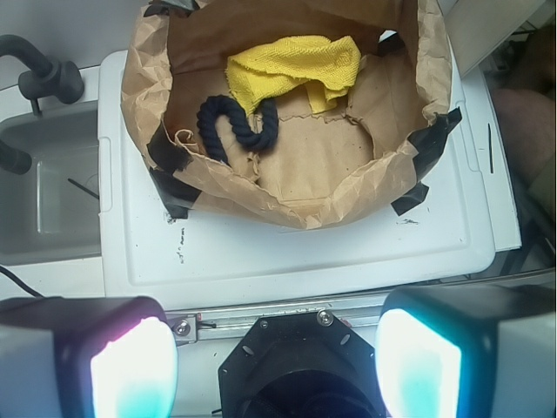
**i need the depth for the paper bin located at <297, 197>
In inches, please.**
11.2

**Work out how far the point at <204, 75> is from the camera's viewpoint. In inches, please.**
12.6

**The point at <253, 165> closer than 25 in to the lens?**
yep

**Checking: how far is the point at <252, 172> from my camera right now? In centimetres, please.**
28.8

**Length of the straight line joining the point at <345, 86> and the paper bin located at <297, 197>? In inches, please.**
4.6

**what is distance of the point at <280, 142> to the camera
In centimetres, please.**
29.5

